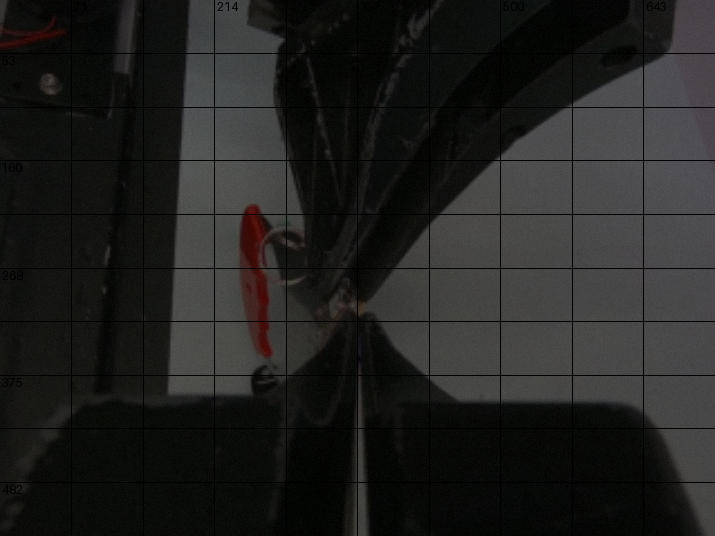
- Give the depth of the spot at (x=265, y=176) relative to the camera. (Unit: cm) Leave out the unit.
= 36.2
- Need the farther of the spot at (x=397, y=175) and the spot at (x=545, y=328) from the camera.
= spot at (x=545, y=328)
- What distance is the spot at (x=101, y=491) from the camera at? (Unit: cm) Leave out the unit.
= 3.0
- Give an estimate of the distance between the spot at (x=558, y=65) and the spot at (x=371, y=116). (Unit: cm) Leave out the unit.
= 5.0
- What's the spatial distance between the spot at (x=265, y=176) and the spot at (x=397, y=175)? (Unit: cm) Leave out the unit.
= 24.8
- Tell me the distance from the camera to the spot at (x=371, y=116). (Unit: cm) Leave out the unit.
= 12.5
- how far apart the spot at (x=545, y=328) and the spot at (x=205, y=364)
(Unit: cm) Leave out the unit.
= 30.8
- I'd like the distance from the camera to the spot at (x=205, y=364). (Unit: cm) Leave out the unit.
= 30.2
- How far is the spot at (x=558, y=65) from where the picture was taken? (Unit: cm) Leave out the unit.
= 10.9
